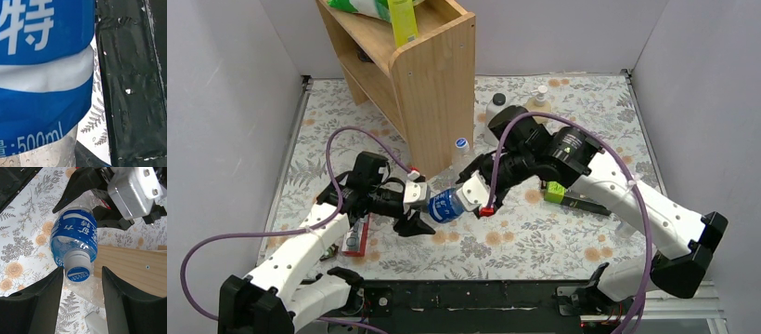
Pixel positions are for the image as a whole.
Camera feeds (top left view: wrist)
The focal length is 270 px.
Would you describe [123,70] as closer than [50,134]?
No

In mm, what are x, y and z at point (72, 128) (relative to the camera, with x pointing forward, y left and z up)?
(78, 3, -13)

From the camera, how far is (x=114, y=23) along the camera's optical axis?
35.7cm

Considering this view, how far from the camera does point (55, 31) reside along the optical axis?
2.57 inches

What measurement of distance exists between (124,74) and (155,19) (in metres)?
0.086

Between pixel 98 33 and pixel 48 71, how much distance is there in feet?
0.946

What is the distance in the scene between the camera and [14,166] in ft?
0.225

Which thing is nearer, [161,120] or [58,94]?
[58,94]

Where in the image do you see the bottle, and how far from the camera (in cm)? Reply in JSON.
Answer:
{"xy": [3, 45], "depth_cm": 5.9}

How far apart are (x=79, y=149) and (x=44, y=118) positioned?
2.25 inches

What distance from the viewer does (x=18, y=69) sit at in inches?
2.40

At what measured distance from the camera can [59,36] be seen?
67 mm

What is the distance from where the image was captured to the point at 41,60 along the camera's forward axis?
0.211 ft

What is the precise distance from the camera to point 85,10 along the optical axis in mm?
73

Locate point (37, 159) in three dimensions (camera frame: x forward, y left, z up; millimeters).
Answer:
(72, 12, -20)

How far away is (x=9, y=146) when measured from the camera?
64 millimetres

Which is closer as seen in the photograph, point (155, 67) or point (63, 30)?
point (63, 30)
